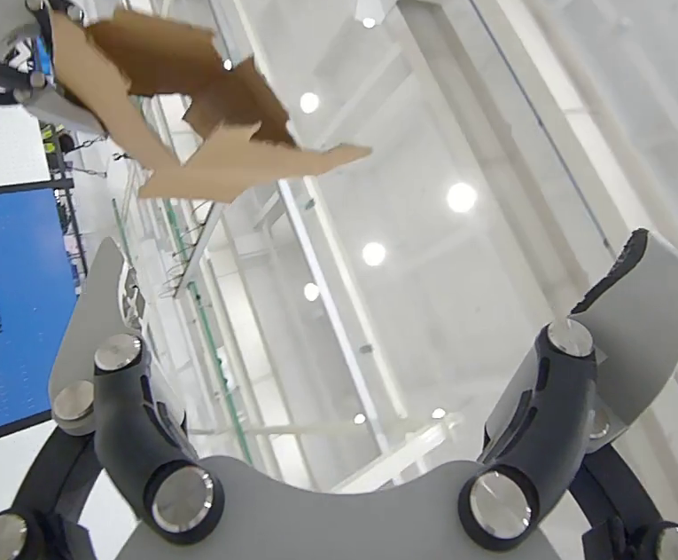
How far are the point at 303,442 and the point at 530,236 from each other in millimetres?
3424

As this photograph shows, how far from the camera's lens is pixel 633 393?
0.083 meters

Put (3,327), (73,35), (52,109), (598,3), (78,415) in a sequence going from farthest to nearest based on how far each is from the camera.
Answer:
(598,3) → (3,327) → (52,109) → (73,35) → (78,415)

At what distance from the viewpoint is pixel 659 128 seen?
8.871 ft

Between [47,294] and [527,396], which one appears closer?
[527,396]

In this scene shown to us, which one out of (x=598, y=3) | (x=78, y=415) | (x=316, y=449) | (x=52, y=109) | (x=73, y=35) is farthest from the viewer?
(x=316, y=449)

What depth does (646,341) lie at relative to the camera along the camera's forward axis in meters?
0.083

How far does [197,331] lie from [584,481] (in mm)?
5979

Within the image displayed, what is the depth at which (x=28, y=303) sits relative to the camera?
92.38 inches

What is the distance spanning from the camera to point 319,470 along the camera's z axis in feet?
16.751

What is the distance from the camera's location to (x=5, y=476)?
2.202 meters

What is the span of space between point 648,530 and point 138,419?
86 millimetres

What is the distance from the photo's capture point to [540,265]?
10.409 ft

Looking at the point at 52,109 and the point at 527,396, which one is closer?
the point at 527,396

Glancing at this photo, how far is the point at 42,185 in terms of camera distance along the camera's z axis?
7.908 feet

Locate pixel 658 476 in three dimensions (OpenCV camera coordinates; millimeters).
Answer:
(2407, 1517, 3325)

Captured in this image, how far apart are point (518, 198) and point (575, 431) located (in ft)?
11.499

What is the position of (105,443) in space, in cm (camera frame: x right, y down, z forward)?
(-3.8, 2.6, 7.5)

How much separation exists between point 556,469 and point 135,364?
7.4cm

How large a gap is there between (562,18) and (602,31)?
0.321m

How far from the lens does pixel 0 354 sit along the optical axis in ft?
7.424

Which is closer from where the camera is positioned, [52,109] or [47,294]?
[52,109]

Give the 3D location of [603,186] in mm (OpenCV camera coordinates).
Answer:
(1640, -560, 2573)
